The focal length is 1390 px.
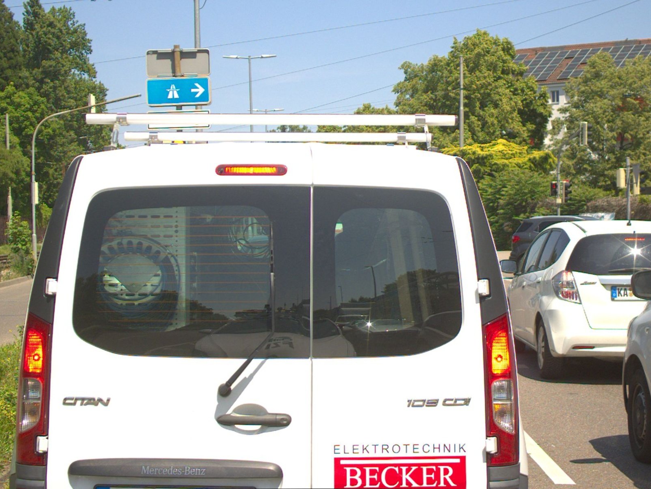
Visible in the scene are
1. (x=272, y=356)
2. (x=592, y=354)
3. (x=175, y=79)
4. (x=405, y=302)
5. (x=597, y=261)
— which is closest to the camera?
(x=272, y=356)

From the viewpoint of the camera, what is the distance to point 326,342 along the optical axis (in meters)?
4.38

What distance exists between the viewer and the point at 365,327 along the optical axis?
457 centimetres

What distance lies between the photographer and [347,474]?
14.3 feet

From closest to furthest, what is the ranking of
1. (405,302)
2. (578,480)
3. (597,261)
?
(405,302) < (578,480) < (597,261)

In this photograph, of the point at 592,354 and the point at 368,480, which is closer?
the point at 368,480

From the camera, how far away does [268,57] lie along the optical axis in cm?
6042

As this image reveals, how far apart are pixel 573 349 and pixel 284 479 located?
8.79 m

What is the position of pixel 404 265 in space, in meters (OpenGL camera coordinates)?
(0.27, -0.07, -4.83)

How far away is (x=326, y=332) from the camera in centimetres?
440

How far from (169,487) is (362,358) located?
73 centimetres

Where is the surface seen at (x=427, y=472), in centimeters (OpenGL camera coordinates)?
(32, -71, -440)

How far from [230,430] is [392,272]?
42.6 inches

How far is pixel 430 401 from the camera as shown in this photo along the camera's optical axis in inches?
175

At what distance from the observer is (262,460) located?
441cm

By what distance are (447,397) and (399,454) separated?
9.3 inches

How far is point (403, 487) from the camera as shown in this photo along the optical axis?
14.4ft

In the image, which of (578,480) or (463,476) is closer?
(463,476)

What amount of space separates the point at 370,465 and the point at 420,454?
178 millimetres

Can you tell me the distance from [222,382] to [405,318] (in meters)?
0.78

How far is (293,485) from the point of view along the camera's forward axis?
4389 millimetres

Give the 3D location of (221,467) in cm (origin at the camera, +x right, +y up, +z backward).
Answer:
(-32, -69, -436)

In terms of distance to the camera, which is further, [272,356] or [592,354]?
[592,354]
